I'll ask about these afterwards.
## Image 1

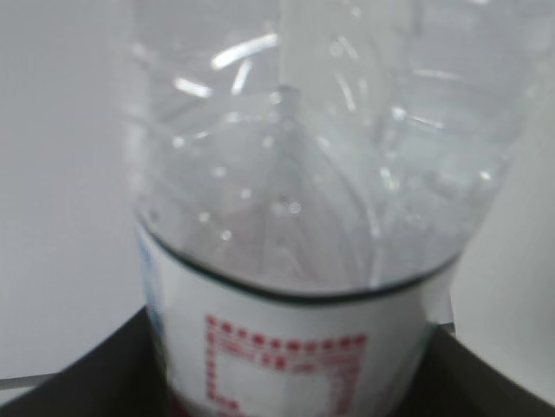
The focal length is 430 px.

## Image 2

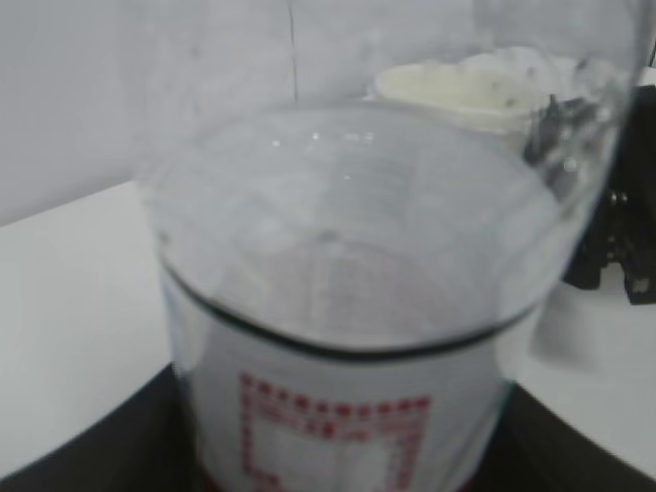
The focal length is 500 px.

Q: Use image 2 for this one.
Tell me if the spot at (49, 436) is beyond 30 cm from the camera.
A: no
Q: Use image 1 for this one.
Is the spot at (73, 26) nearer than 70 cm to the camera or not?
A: yes
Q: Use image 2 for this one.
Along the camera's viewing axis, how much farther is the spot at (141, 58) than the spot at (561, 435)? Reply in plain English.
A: 27.9 cm.
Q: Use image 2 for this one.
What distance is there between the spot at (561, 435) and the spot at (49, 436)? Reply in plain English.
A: Roughly 17.6 cm.
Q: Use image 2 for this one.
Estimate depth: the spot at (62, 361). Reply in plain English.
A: That's 21.4 cm.
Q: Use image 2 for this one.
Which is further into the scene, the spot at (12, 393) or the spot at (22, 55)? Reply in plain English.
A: It would be the spot at (22, 55).
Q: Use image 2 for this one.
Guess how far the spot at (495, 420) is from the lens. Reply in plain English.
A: About 8.9 cm from the camera.
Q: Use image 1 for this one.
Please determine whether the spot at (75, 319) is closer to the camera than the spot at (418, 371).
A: no
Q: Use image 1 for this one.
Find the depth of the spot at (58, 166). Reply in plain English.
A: 32.2 cm from the camera.
